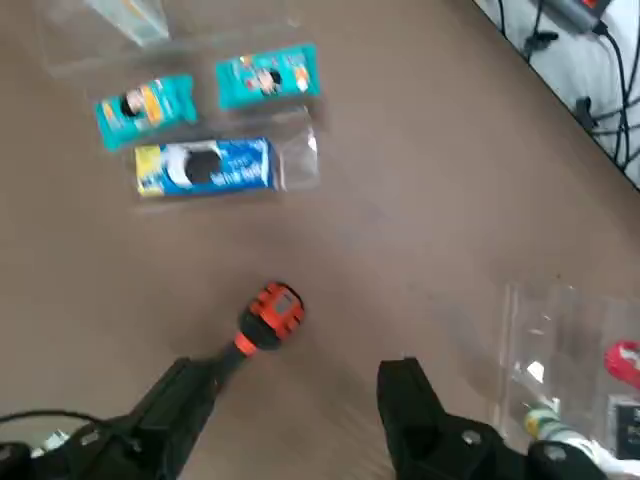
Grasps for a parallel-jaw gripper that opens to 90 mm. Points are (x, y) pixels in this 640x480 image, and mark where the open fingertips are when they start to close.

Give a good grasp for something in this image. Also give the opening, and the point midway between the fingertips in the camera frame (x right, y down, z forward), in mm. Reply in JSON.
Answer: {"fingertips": [[236, 315], [274, 351]], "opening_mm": 74, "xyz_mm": [-95, 126, 545]}

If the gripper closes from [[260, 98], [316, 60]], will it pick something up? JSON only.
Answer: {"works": false, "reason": "too_narrow"}

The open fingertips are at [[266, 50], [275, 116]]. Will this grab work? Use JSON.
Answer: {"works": true}

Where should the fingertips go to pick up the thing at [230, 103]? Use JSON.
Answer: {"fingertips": [[260, 50], [279, 116]]}

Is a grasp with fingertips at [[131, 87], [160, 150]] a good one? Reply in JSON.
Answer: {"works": true}

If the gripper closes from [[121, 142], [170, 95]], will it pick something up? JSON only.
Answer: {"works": false, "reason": "too_narrow"}

